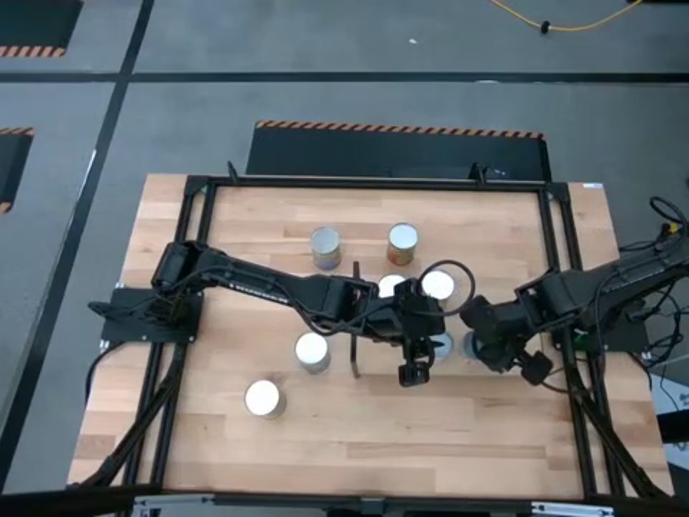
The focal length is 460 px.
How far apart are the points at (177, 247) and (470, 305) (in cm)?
52.5
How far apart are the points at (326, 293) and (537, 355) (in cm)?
43.0
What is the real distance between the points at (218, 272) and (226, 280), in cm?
1.7
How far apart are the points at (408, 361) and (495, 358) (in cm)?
16.3
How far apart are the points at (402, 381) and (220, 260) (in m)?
0.345
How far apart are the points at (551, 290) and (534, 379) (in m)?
0.200
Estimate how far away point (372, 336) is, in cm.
72.2
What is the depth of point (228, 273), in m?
0.656
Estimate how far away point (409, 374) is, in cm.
73.9
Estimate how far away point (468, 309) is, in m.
0.862
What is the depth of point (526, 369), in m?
0.823
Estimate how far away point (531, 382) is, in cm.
82.4
